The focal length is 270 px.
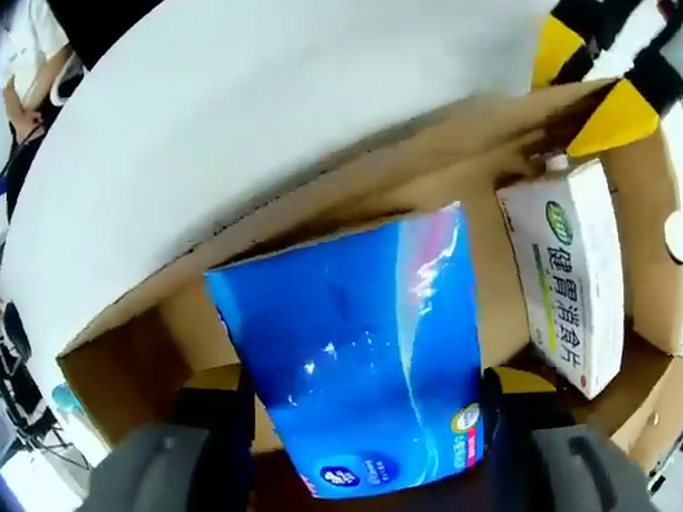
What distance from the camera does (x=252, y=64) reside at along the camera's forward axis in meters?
0.134

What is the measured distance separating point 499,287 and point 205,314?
181 mm

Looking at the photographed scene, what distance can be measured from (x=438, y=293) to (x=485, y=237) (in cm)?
7.9

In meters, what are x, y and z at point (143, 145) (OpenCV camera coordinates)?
(-0.140, -0.075, 0.142)

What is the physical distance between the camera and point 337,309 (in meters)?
0.088

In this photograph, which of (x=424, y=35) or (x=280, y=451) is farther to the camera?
(x=280, y=451)

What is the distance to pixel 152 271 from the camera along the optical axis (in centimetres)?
15.4

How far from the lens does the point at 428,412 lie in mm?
91

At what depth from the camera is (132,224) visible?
150 millimetres

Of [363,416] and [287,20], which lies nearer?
[363,416]

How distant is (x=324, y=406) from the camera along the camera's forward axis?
93 millimetres

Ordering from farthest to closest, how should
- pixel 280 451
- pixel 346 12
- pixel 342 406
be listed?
pixel 280 451
pixel 346 12
pixel 342 406

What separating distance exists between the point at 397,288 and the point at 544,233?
3.23 inches

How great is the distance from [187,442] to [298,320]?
0.181ft

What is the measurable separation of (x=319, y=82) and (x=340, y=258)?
113 mm

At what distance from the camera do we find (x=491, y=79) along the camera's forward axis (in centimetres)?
13.1

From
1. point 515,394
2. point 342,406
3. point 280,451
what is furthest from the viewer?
point 280,451

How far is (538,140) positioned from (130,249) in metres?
0.288

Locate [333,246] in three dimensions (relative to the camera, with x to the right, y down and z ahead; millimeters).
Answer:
(-2, -3, 87)

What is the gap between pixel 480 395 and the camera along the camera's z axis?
9.3 centimetres

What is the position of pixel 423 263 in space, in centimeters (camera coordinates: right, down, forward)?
(2.7, 0.3, 8.7)

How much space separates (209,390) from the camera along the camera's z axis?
83mm

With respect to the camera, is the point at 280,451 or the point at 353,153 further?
the point at 280,451
